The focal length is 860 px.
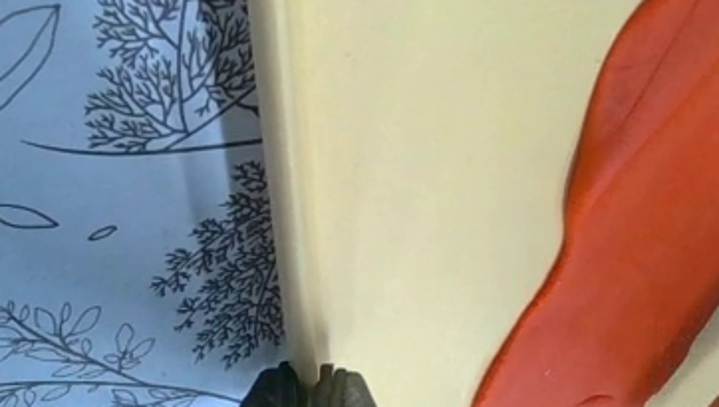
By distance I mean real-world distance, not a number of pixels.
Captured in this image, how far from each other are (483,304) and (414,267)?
0.025 meters

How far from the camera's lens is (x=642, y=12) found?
0.487 feet

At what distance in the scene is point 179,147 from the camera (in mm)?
115

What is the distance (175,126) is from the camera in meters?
0.113

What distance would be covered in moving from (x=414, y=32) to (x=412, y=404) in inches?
3.28

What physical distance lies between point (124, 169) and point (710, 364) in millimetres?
197

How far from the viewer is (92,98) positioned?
4.12 inches

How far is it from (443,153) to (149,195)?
49 millimetres

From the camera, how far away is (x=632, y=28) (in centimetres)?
14.9

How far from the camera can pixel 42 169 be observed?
106 mm

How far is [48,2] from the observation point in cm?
9.6

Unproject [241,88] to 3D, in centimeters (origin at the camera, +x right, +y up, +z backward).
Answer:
(-1.6, 1.5, -11.5)

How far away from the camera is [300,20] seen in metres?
0.114

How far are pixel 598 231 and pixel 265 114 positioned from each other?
0.280 ft

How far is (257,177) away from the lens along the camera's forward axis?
0.125 metres

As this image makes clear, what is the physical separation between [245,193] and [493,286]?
6.4cm

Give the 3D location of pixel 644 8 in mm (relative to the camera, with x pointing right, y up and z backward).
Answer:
(48, 32, -148)

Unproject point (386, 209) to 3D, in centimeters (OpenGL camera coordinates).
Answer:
(0.4, -0.1, -14.1)

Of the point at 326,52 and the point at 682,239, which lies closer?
the point at 326,52
